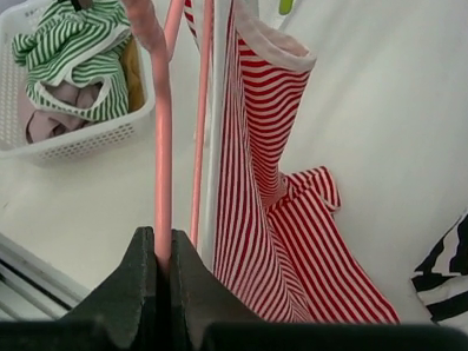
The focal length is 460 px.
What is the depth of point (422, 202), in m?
0.585
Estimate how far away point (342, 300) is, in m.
0.535
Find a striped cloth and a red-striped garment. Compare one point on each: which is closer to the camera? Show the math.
Striped cloth: at (74, 48), depth ≈ 70.7 cm
Red-striped garment: at (297, 270), depth ≈ 56.7 cm
Compare the depths: 56.7 < 70.7
Closer: red-striped garment
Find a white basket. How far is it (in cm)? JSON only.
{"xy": [19, 19], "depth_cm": 85.0}
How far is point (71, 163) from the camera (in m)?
0.758
